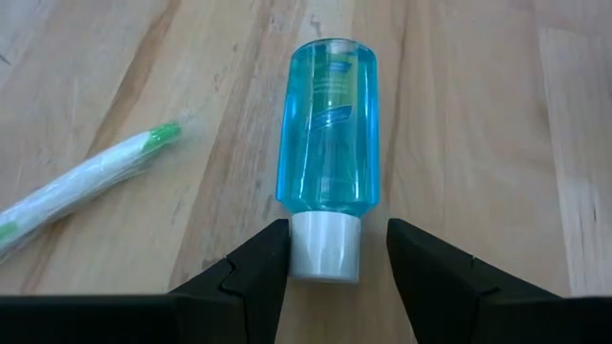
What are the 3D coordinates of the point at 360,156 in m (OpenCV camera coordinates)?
(0.017, -0.006, 0.105)

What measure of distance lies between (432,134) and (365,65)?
4.3cm

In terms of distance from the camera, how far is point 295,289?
0.109m

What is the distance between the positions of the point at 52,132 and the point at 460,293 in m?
0.155

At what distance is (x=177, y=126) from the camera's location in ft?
0.408

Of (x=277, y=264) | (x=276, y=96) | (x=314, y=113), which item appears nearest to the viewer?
(x=277, y=264)

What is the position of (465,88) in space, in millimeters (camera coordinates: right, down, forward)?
(73, -41, 144)

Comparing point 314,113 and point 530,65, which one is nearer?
point 314,113

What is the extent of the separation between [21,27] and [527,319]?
21.4 centimetres

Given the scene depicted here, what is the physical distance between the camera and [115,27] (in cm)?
14.7

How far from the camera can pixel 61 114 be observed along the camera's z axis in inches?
5.06

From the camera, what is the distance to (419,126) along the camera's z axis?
0.135 m

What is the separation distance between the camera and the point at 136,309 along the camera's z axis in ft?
0.119

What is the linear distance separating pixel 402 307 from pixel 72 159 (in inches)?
5.43

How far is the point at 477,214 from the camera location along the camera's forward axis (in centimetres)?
12.2

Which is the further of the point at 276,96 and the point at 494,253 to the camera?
the point at 276,96

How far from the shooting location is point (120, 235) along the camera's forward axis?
11.2cm

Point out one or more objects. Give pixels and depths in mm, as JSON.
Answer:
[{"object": "small blue toothpaste tube", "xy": [326, 143], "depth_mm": 104}, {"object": "wrapped toothbrush", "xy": [77, 186], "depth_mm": 112}]
